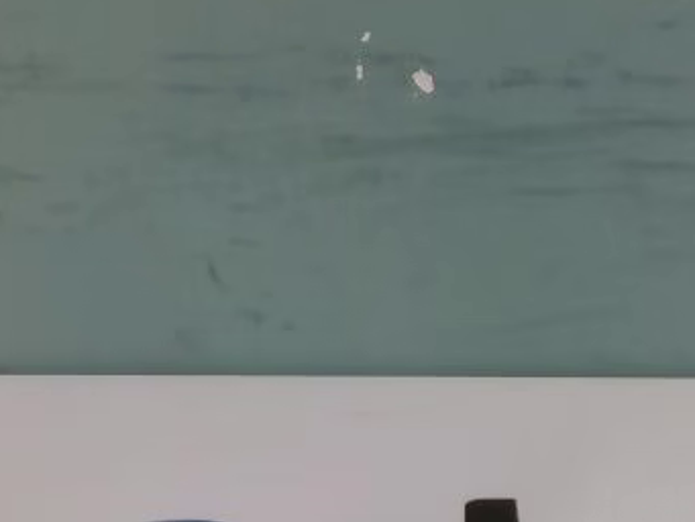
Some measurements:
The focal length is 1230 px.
The spot at pixel (390, 516) has a depth from the camera of 40.0cm.
Measured in 3D, the distance from the spot at pixel (592, 374) to the spot at pixel (188, 278) is 18.2cm.
In this image, the depth of the spot at pixel (551, 274) is roughly 49.2cm.
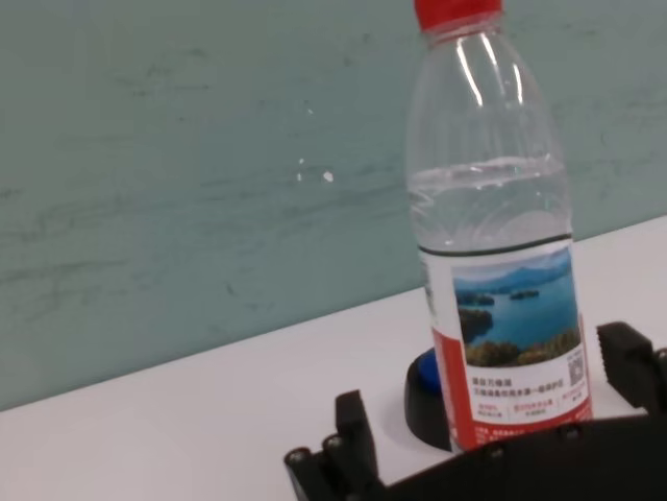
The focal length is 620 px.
The spot at pixel (105, 433) has a depth from the camera of 42.4cm.
Measured in 3D, the distance from the spot at pixel (88, 438) to the spot at pixel (79, 28) is 29.0cm.
In this image, the depth of the spot at pixel (475, 359) is roughly 24.5cm.
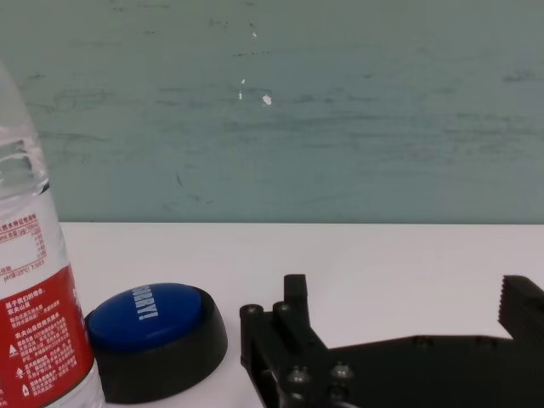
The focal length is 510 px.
The spot at pixel (461, 29) has a depth from the camera of 41.9cm.
Measured in 3D, the distance from the spot at pixel (471, 148) to the spot at pixel (127, 347) is 33.1cm.
In this image, the depth of the spot at pixel (376, 275) is roughly 39.3cm.
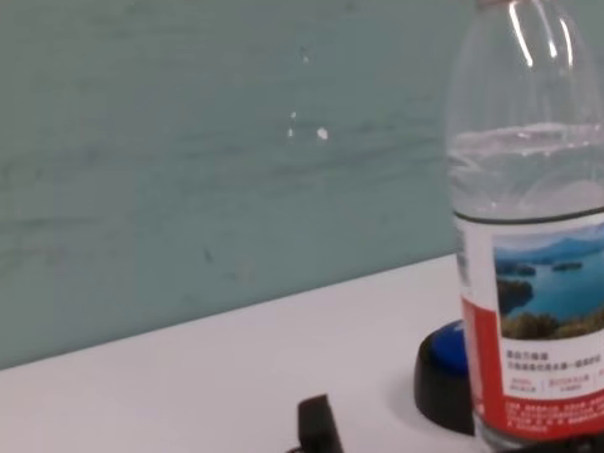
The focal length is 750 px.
The spot at pixel (178, 103) has a depth from the camera of 54.5cm.
Measured in 3D, the distance from the spot at pixel (178, 103) to the spot at pixel (160, 313) is 15.8cm.
In this image, the depth of the spot at pixel (331, 208) is roughly 60.5cm.
